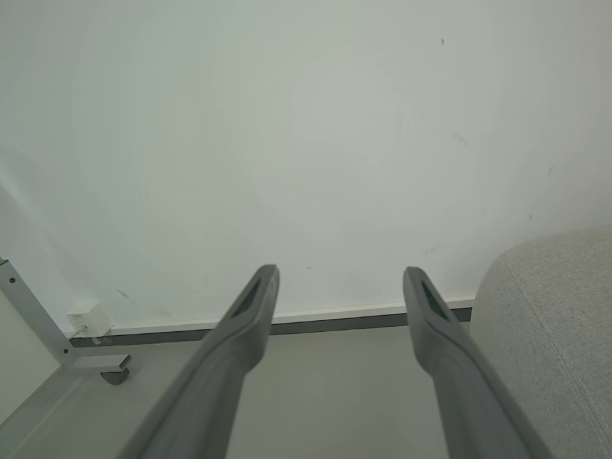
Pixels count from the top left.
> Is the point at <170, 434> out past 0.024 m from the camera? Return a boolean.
True
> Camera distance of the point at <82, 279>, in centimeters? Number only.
92.1
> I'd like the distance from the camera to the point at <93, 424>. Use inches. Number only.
29.4
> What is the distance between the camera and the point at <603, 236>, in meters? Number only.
0.319
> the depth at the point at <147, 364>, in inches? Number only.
35.1
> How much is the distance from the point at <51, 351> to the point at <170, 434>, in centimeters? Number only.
101.8
